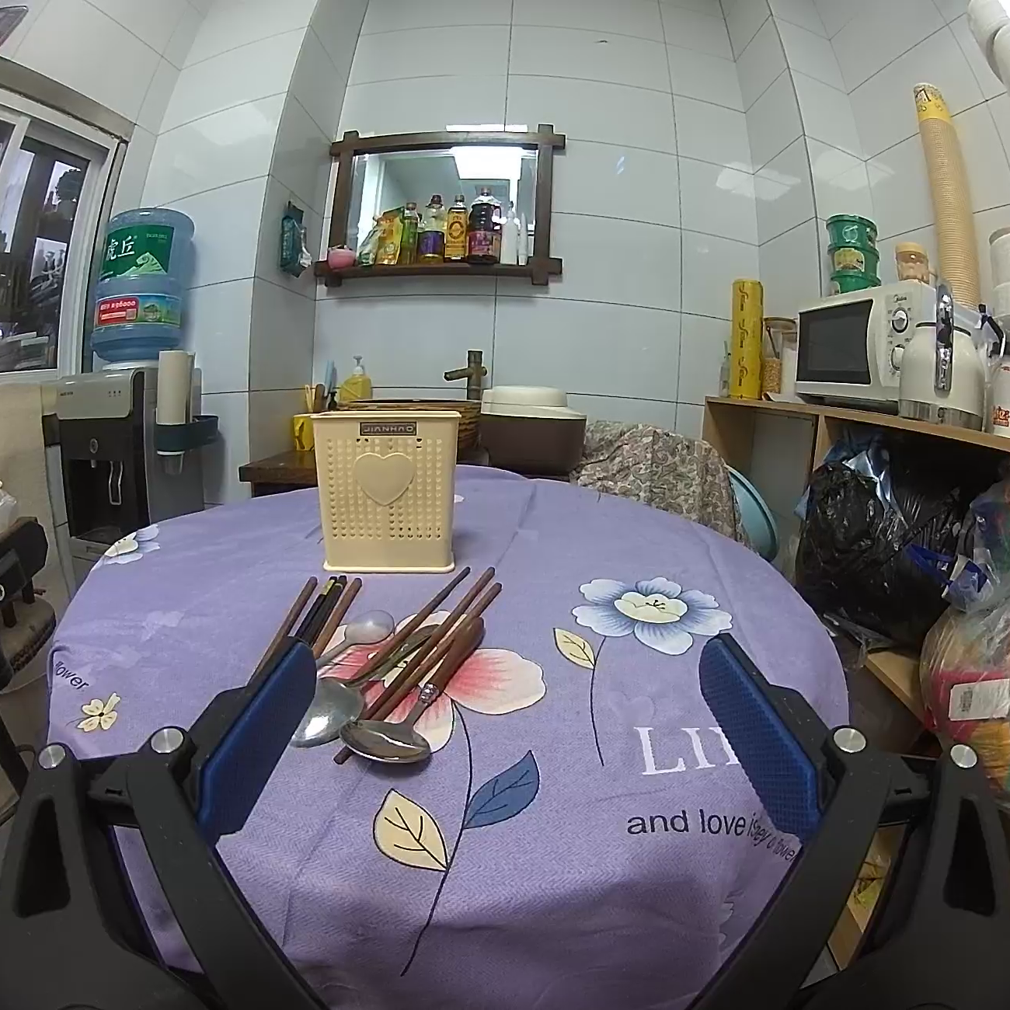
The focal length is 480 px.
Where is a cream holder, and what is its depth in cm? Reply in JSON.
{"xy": [390, 490], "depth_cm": 44.3}
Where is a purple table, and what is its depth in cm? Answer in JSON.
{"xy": [584, 894], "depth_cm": 14.3}
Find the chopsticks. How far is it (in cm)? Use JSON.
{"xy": [440, 637], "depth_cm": 34.7}
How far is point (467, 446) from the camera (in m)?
1.170
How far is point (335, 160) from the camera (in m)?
1.256
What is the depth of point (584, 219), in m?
1.319
